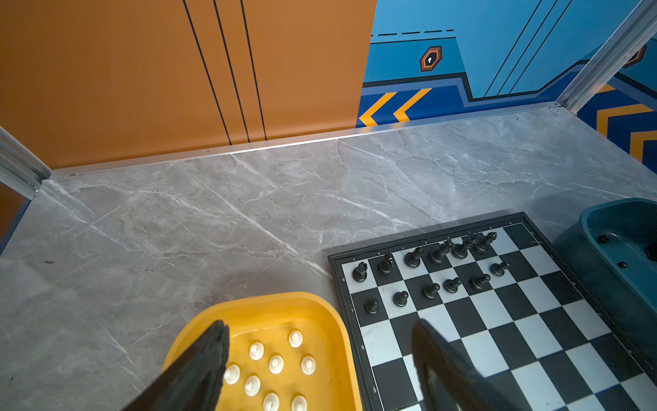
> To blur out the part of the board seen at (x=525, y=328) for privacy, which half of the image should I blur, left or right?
right
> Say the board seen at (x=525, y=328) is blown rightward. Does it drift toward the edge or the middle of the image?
the edge
